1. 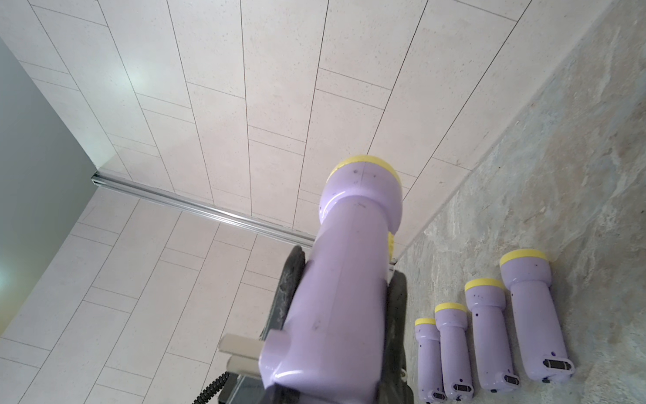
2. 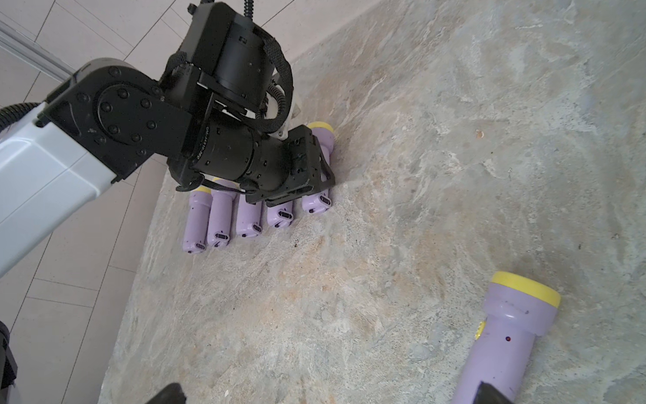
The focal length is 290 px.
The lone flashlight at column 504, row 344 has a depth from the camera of 20.9 cm.
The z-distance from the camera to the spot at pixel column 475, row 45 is 37.3 cm.
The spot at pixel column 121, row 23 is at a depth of 61.6 cm.
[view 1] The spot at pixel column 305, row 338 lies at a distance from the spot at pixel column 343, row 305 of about 1.7 cm.
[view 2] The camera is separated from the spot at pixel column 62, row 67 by 70.3 cm.
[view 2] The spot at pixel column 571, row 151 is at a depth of 26.5 cm.
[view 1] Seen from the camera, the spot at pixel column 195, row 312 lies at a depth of 74.4 cm.
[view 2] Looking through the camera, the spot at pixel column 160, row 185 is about 87.1 cm away.
